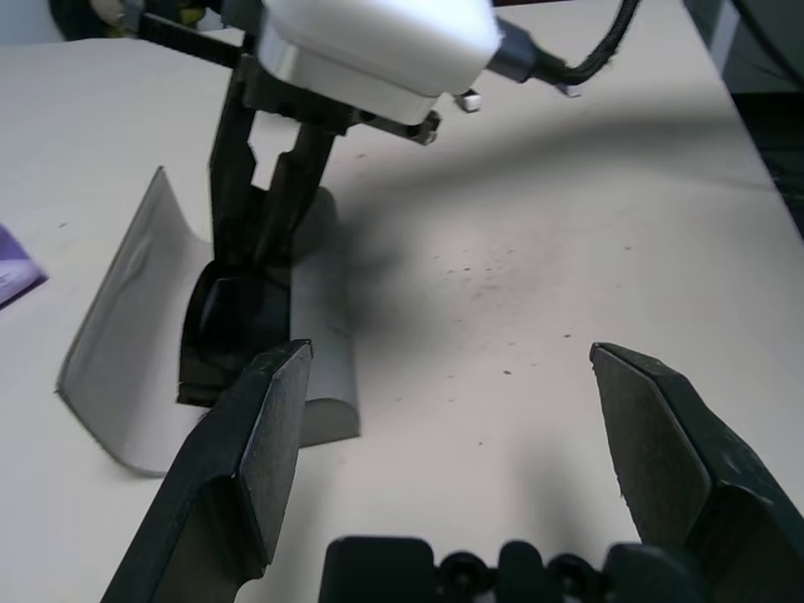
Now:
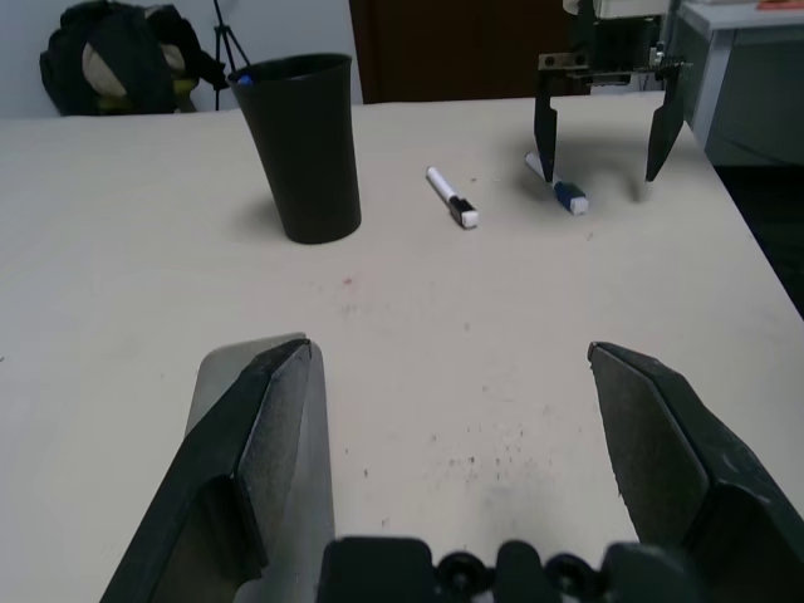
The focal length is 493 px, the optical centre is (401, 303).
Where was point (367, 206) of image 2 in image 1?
hidden
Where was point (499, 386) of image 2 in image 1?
[492, 218]
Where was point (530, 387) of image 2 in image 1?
[518, 218]
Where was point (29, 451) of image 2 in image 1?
[101, 277]
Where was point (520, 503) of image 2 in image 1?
[505, 290]
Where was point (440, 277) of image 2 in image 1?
[444, 146]
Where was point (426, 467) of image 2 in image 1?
[429, 272]
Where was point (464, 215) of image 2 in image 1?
[466, 96]
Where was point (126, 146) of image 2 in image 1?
[143, 58]
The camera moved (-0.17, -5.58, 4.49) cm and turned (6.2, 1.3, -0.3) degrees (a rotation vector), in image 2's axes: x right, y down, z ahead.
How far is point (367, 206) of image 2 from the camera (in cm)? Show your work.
Match in image 1: hidden, so can't triangulate
Depth: about 40.2 cm
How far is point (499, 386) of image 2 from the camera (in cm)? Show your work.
Match in image 1: (492, 218)
Lens distortion: small
Corrected for the turn = (492, 218) rotated by (-6.2, -1.3, 0.3) degrees = (480, 273)
Shift in y = 273 - 386 = -113 px
Pixels from centre = 273 - 303 = -30 px
Depth = (focal length * move down - pixels from centre * move ahead) / shift = (493 * (-5.58) - (-30) * 4.49) / (-113) = (-2750.94 - (-134.7)) / (-113) = -2616.24 / (-113) = 23.2 cm
